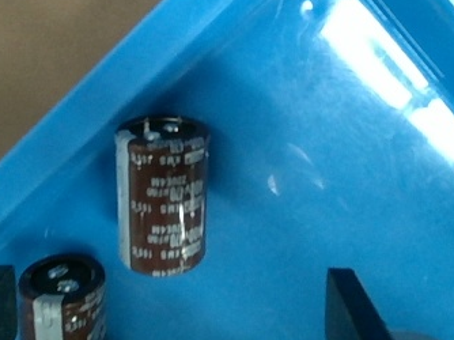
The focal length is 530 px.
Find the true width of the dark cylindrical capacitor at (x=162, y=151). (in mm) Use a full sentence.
The real width of the dark cylindrical capacitor at (x=162, y=151) is roughly 27 mm.
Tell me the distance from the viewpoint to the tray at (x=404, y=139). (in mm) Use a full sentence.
Judging by eye, the tray at (x=404, y=139) is 185 mm from the camera.
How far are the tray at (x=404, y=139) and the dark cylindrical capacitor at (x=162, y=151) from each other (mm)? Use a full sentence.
The Euclidean distance from the tray at (x=404, y=139) to the dark cylindrical capacitor at (x=162, y=151) measures 88 mm.
